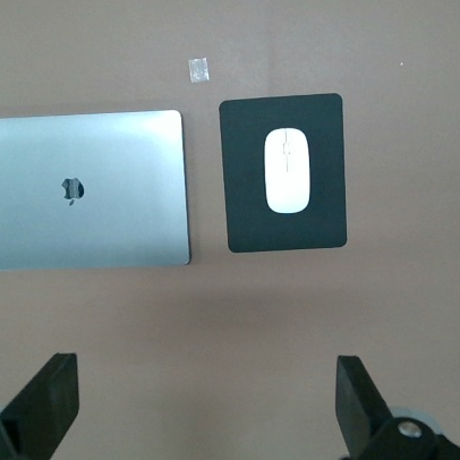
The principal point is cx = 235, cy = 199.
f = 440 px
Q1. With the camera at the origin and axes x right, y down, z forward, what are the coordinates of the silver laptop in inches?
A1. -8.8, -0.4, 23.6

Q2. Suppose the camera sits at the origin with axes x right, y down, z forward. Where, in inches, is the white mouse?
A2. 2.6, -2.9, 23.1

